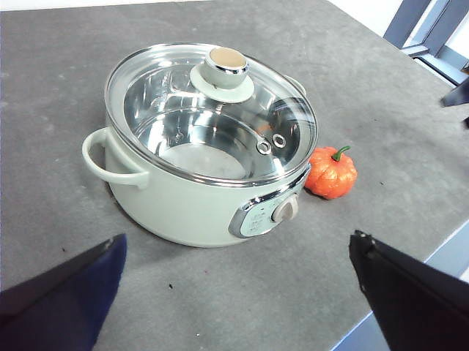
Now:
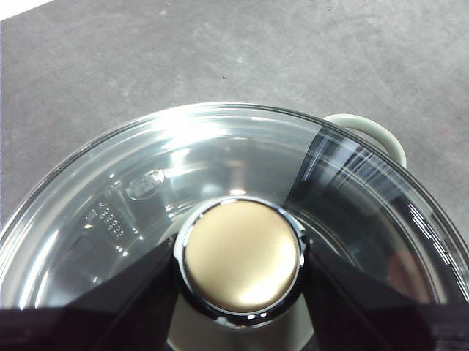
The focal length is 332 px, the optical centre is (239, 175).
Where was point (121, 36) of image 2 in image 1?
[165, 34]
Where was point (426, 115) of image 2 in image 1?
[341, 120]
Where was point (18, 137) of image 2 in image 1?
[92, 66]
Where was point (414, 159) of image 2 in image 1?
[326, 137]
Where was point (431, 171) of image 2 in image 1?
[335, 145]
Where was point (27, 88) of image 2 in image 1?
[101, 44]
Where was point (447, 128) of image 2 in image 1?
[351, 128]
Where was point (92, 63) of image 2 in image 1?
[144, 43]
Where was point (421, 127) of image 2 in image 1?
[336, 124]
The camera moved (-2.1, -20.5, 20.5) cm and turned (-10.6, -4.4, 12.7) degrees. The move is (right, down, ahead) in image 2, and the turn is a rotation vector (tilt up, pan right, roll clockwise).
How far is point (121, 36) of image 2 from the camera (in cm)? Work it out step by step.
Match in image 1: (165, 34)
Lens distortion: small
With the camera's turn undone = (165, 34) rotated by (10.6, 4.4, -12.7) degrees = (147, -22)
Shift in y = -22 - 36 = -58 px
Pixels from centre = -22 - 175 = -197 px
Depth = (focal length * move down - pixels from centre * move ahead) / shift = (332 * (-20.5) - (-197) * 20.5) / (-58) = (-6806 - (-4038.5)) / (-58) = -2767.5 / (-58) = 47.7 cm
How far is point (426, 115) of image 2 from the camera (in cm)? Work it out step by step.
Match in image 1: (341, 120)
Lens distortion: small
With the camera's turn undone = (341, 120) rotated by (10.6, 4.4, -12.7) degrees = (353, 26)
Shift in y = 26 - 115 = -89 px
Pixels from centre = 26 - 175 = -149 px
Depth = (focal length * move down - pixels from centre * move ahead) / shift = (332 * (-20.5) - (-149) * 20.5) / (-89) = (-6806 - (-3054.5)) / (-89) = -3751.5 / (-89) = 42.2 cm
